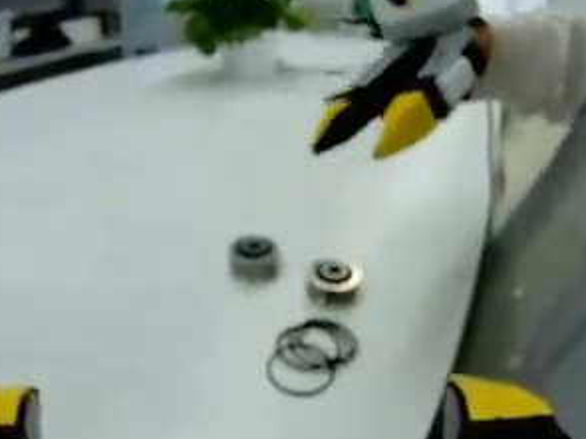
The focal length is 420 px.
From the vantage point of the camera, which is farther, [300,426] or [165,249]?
[165,249]

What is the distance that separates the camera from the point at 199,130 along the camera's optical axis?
2.140 ft

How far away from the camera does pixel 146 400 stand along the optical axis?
229mm

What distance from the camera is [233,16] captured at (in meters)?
0.876

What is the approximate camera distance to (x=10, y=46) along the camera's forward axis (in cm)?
189.5

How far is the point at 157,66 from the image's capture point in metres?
1.156

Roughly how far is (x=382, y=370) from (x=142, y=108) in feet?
2.234

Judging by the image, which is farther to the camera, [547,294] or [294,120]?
[294,120]

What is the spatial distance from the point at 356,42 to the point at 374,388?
1795 millimetres

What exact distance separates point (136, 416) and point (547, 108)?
403 mm

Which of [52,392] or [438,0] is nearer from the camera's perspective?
[52,392]

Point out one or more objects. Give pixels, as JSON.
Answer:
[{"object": "rubber rings", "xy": [308, 352]}]

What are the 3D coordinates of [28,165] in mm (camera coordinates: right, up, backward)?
(-371, 73, -511)

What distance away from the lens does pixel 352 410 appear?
0.237 m

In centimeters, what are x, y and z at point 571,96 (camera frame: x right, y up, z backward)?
(25.9, 10.5, -31.6)

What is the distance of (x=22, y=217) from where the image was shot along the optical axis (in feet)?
1.294

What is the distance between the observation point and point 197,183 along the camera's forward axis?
485 millimetres

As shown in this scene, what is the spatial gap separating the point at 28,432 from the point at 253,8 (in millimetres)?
952
